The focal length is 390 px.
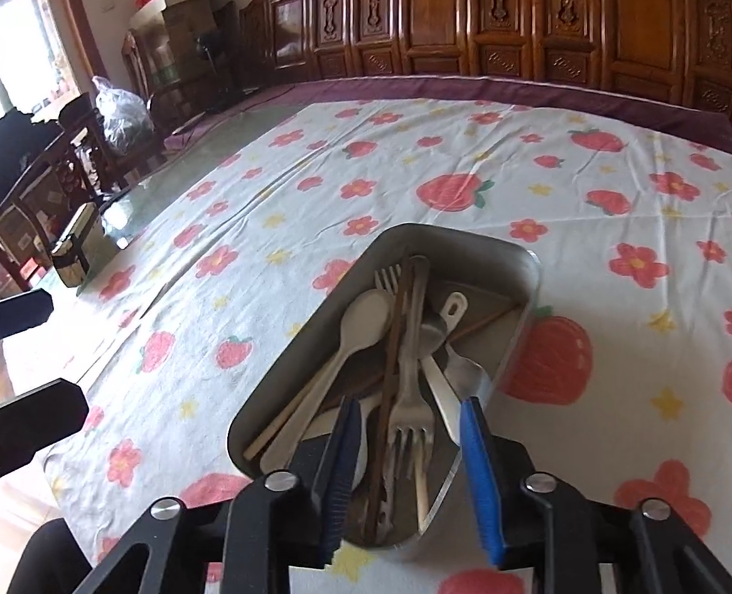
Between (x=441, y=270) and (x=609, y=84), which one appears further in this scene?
(x=609, y=84)

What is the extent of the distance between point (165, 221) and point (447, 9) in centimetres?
113.8

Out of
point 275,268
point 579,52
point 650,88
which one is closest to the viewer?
point 275,268

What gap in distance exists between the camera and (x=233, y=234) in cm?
44.8

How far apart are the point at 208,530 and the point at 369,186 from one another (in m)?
0.42

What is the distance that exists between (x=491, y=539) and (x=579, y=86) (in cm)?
127.6

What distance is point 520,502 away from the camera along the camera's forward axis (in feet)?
0.22

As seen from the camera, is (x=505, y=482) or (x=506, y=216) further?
(x=506, y=216)

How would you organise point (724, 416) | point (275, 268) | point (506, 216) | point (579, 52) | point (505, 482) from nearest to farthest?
point (505, 482) → point (724, 416) → point (506, 216) → point (275, 268) → point (579, 52)

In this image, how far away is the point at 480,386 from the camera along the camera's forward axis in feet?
0.73

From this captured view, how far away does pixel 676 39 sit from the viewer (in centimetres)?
64.5

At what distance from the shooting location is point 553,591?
0.04 m

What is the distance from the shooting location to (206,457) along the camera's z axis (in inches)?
9.72

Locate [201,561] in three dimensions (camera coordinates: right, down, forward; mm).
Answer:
(-38, 57, 65)

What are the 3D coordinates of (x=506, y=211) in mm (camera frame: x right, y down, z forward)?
(138, -86, 359)

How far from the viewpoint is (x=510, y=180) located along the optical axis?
1.303 feet

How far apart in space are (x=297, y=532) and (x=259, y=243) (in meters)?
0.38

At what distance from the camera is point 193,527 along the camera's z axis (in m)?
0.07

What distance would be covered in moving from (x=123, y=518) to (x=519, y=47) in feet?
4.55

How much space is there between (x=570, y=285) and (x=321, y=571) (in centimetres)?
27.1

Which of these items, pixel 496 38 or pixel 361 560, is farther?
pixel 496 38

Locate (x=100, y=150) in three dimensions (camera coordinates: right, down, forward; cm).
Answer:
(-109.6, -59.7, 122.1)

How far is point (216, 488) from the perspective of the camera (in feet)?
0.75
